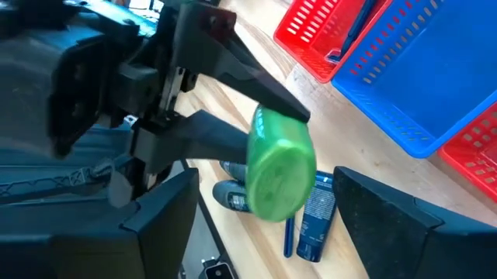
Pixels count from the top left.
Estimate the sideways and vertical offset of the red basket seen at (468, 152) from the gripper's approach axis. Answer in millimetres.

161 millimetres to the right / 22 millimetres down

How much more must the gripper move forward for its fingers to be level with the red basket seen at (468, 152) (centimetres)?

approx. 8.3 centimetres

